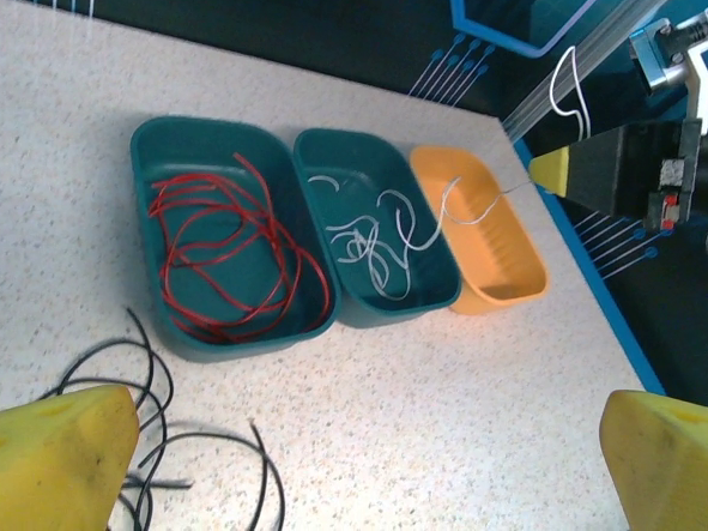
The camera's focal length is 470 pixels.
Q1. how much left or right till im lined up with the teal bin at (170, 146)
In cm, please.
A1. 20.1 to the left

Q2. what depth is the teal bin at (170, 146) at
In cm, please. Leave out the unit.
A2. 47.1

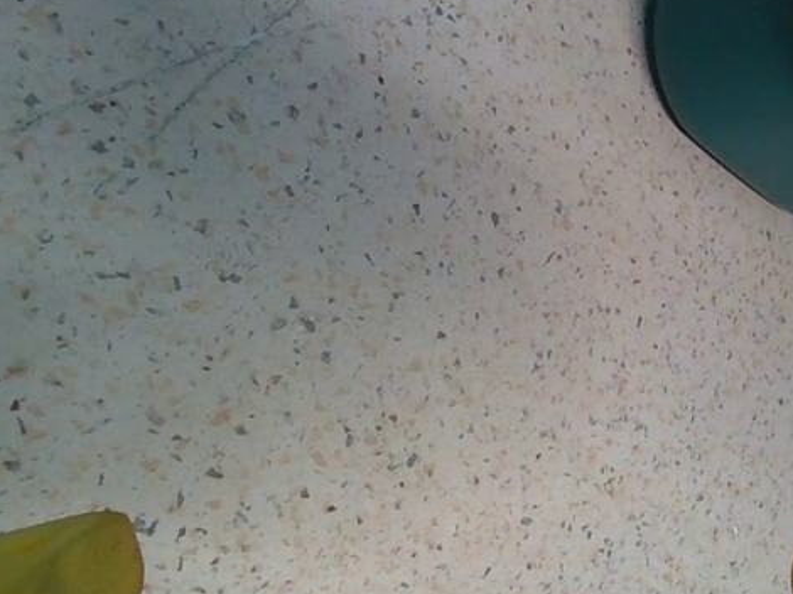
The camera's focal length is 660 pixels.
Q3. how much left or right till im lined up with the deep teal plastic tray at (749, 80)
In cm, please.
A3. 8.9 to the right

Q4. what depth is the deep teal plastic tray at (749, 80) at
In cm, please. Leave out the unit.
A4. 20.7

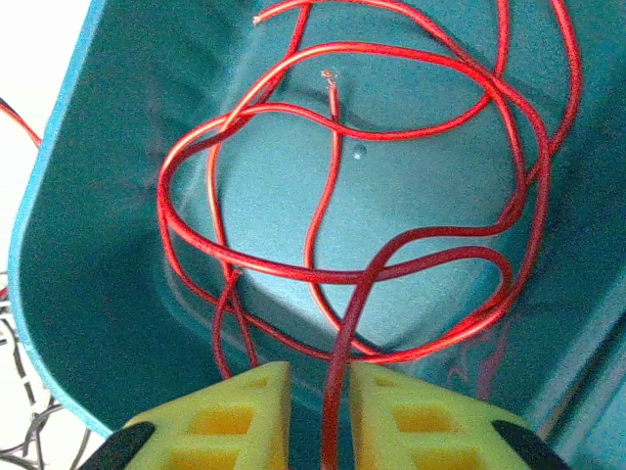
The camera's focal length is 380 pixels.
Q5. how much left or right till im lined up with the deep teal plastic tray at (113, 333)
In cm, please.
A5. 8.3 to the left

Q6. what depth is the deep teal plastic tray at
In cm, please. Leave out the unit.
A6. 15.4

